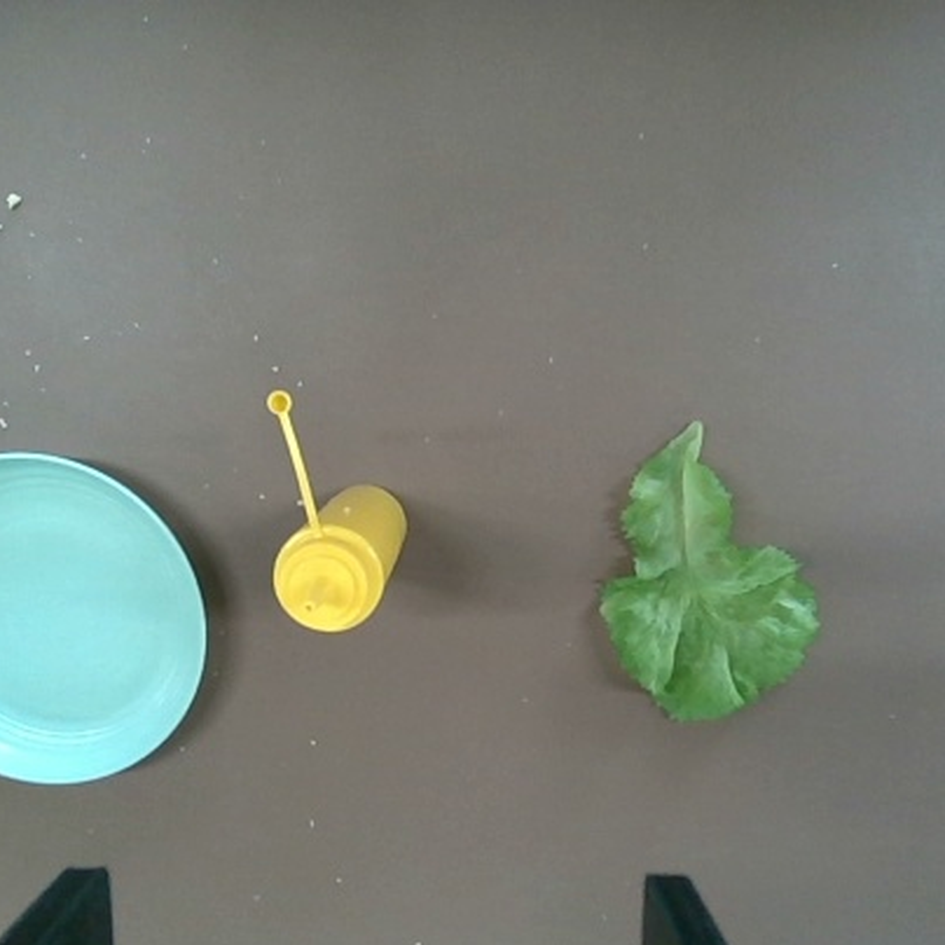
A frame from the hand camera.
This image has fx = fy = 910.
### For someone facing the camera, would it be right to tell them the yellow squeeze bottle at <333, 571> is on their right compared to the leaf?
Yes

### Scanning the image from left to right, would you reach the leaf after or before the gripper?
After

